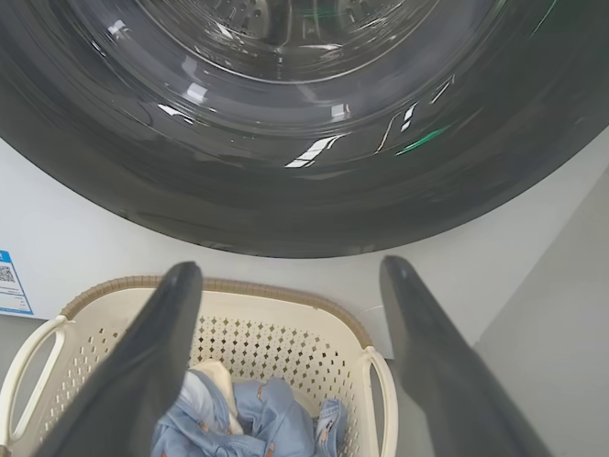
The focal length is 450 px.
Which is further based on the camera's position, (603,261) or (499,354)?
(603,261)

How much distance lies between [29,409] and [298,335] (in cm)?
24.4

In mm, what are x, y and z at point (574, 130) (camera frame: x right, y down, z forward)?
(172, -62, 285)

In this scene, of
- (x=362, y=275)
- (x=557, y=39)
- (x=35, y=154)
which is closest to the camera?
(x=557, y=39)

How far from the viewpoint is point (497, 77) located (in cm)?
29.1

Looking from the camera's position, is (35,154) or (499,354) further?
(499,354)

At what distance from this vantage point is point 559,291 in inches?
28.84

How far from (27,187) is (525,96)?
0.390m

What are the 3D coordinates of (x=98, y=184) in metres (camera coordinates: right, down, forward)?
(-0.155, -0.033, 0.339)

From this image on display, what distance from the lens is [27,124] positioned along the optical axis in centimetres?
30.5

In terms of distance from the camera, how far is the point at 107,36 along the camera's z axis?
30.6 centimetres

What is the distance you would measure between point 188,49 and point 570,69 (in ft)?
0.855

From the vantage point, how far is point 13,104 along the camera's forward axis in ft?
0.970

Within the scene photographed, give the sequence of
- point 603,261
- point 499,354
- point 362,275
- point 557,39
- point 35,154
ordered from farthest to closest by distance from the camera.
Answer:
point 603,261 > point 499,354 > point 362,275 > point 35,154 > point 557,39

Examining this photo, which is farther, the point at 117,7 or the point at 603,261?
the point at 603,261

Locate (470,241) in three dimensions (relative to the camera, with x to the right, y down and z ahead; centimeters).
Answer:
(15.2, 1.2, 42.1)

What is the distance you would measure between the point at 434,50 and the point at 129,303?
0.358m

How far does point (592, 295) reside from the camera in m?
0.737

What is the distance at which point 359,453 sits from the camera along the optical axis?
0.403 meters

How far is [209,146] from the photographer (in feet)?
1.099

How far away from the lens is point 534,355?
63.1 cm

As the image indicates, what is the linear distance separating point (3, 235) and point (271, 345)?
284mm

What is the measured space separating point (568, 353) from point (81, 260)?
2.075 feet
